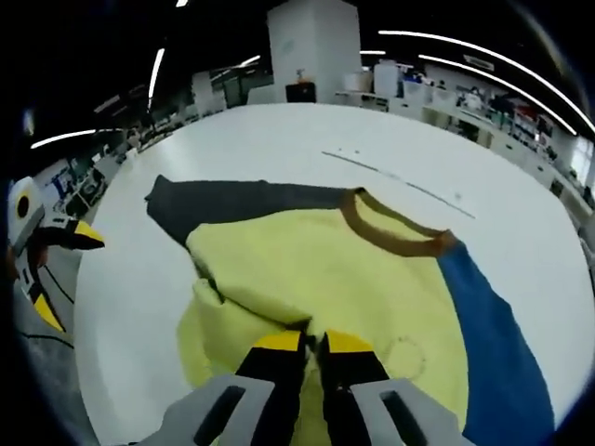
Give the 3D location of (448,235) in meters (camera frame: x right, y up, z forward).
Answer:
(0.148, 0.004, 0.171)

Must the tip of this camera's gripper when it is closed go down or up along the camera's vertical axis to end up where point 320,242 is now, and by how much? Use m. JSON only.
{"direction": "up", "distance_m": 0.053}

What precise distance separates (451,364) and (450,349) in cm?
1.2

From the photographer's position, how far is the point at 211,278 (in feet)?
0.49

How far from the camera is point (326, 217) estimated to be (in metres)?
0.20

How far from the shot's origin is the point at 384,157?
0.33m

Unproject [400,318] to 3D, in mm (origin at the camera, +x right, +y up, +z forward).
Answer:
(66, -57, 123)

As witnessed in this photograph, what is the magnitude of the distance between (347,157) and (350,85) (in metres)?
2.34

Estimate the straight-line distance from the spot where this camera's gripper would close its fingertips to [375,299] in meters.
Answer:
0.04

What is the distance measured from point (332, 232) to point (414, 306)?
0.10 meters

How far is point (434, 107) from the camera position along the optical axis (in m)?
1.38

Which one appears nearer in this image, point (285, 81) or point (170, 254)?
point (170, 254)

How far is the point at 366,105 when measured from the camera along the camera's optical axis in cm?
243.8

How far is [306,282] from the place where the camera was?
0.15 metres

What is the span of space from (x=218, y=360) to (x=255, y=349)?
5.7cm

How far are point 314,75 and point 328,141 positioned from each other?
244.5 cm

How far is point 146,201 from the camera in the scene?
306mm

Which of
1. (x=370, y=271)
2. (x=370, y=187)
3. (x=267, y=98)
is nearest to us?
(x=370, y=271)

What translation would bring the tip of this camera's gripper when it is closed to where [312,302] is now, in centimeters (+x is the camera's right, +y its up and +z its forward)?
(-0.8, 1.0, 0.8)

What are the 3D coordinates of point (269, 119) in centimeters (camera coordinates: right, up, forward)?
(-15.8, 48.5, 67.9)

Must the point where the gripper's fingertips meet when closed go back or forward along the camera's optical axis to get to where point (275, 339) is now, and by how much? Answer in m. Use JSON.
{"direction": "back", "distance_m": 0.036}

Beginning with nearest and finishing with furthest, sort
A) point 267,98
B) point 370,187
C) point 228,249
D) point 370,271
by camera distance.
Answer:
point 370,271
point 228,249
point 370,187
point 267,98

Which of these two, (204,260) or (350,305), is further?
(204,260)

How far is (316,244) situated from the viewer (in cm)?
17.9

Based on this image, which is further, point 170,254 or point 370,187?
point 370,187

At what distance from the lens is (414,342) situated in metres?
0.11

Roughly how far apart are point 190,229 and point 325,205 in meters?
0.17
